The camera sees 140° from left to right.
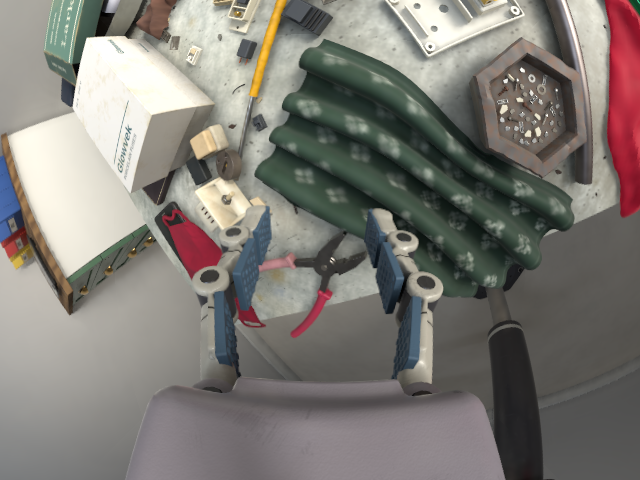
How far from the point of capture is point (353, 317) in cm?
137.3

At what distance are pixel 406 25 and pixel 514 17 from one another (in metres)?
0.09

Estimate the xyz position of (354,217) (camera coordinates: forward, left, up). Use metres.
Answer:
(0.231, -0.031, 0.020)

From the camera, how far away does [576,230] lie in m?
0.73

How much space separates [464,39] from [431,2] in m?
0.04

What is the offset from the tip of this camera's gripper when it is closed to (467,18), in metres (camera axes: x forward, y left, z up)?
(-0.013, -0.114, 0.170)

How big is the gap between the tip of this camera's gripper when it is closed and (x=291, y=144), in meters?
0.11

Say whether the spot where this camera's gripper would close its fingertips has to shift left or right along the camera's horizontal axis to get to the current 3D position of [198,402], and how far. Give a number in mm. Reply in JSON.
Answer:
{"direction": "left", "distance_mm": 23}

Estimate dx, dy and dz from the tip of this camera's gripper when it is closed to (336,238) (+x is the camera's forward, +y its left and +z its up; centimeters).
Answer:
(12.2, -1.7, 0.1)

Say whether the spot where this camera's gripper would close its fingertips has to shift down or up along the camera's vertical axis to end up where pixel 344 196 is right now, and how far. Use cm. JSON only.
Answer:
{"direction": "up", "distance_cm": 4.0}

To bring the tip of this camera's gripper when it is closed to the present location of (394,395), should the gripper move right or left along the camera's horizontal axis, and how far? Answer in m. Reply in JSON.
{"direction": "right", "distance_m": 0.017}

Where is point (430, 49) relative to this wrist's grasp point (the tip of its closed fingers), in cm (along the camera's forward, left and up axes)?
(1.2, -8.6, 14.6)

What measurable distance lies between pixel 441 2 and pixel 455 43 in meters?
0.04

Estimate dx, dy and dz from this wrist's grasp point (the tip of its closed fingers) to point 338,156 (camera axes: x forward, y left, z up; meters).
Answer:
(0.073, -0.016, 0.070)

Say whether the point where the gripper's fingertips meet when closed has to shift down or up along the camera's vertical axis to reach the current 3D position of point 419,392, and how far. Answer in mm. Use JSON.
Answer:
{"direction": "down", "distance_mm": 40}

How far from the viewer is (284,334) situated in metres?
1.68

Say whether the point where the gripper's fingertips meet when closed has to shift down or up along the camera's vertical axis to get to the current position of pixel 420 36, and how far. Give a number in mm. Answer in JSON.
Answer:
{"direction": "up", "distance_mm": 160}

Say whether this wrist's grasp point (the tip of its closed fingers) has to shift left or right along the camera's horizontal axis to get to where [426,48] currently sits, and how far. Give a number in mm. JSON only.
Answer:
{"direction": "right", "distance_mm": 83}

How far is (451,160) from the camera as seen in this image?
0.592ft

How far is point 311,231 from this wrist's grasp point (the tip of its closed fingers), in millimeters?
144
